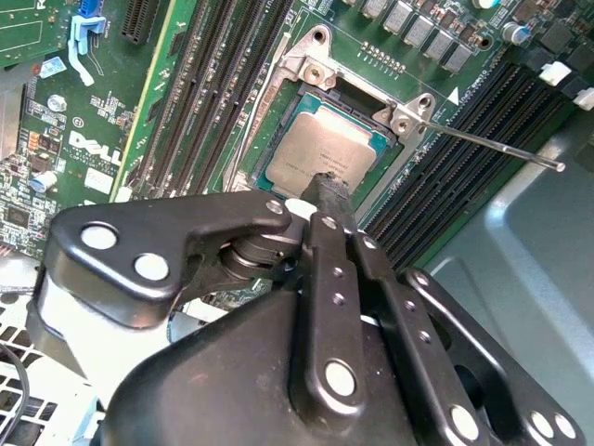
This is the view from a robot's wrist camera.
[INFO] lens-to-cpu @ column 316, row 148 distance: 17 cm
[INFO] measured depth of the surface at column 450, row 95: 16 cm
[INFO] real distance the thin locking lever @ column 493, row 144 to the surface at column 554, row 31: 6 cm
